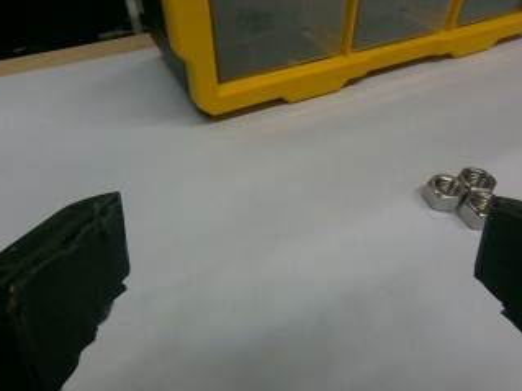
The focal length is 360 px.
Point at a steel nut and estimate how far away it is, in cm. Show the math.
Location: (445, 190)
Endpoints: (432, 208), (455, 176)
Size in the image = sqrt((455 - 432)^2 + (208 - 176)^2) = 39 px
Actual size: about 2.4 cm
Depth = focal length * actual size / size in the image = 360 * 2.4 / 39 = 22.2 cm
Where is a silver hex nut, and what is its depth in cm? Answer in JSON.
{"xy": [478, 180], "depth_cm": 21.4}
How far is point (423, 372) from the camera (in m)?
0.150
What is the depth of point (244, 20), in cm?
25.2
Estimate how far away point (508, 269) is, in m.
0.080
